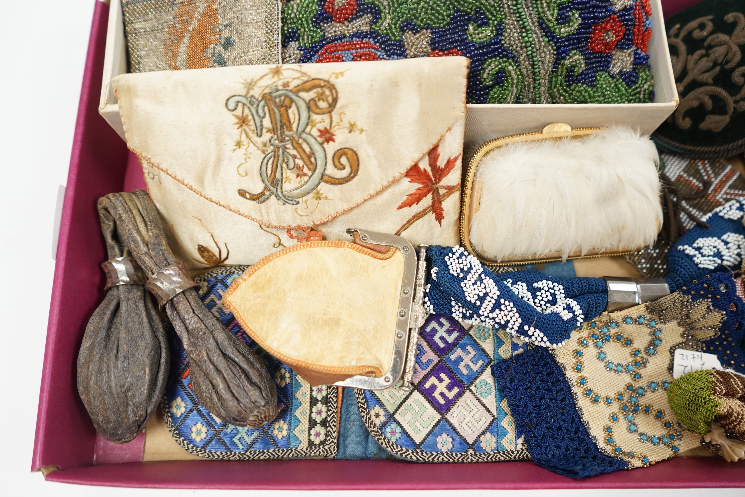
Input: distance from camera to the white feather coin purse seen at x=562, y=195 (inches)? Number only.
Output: 11.4
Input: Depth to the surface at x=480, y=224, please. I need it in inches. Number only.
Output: 11.7
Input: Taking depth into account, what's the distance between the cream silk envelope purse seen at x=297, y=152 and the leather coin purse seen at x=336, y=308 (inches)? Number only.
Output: 3.1
